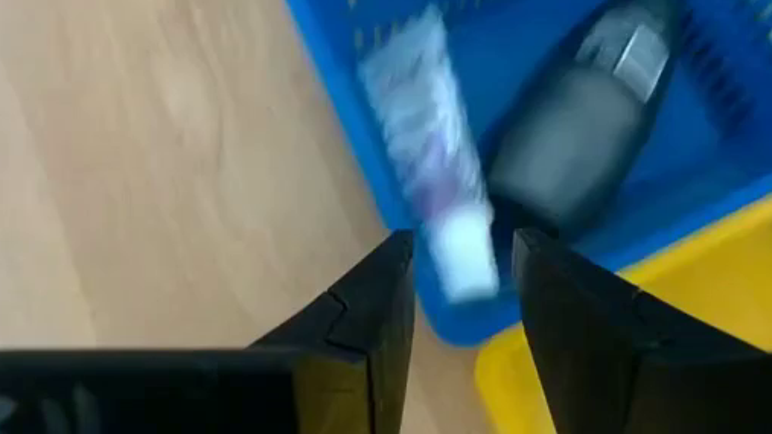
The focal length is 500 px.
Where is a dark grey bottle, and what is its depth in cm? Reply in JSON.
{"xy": [580, 122], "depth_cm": 15.1}
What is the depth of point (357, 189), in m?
0.184
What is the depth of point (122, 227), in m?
0.174
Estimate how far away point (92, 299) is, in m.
0.168
